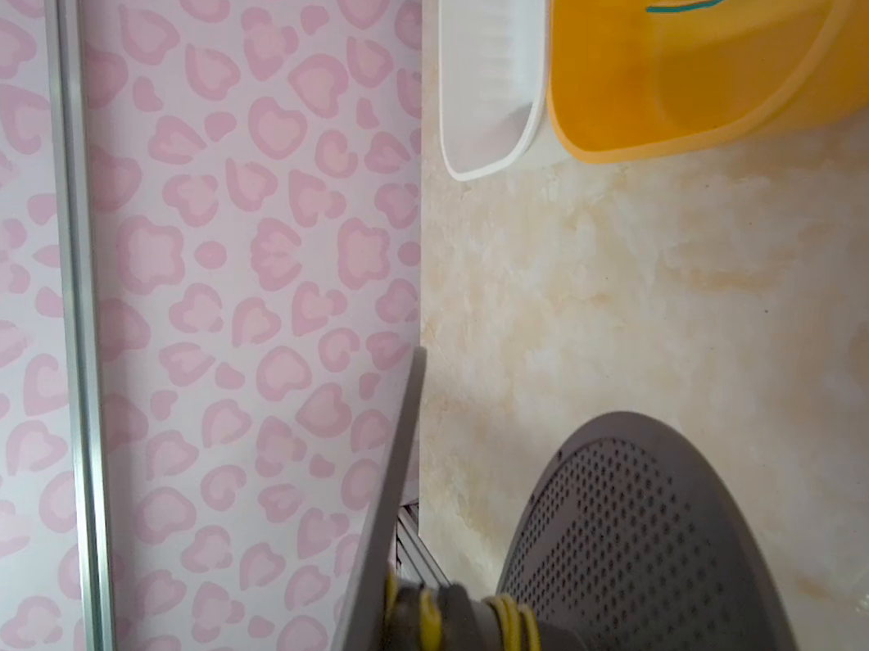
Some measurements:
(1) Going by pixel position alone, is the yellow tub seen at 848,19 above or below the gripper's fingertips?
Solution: above
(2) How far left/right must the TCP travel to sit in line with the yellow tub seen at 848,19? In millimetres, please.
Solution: 126 millimetres to the right
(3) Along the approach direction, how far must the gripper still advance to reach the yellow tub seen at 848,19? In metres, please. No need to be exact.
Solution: 0.12 metres
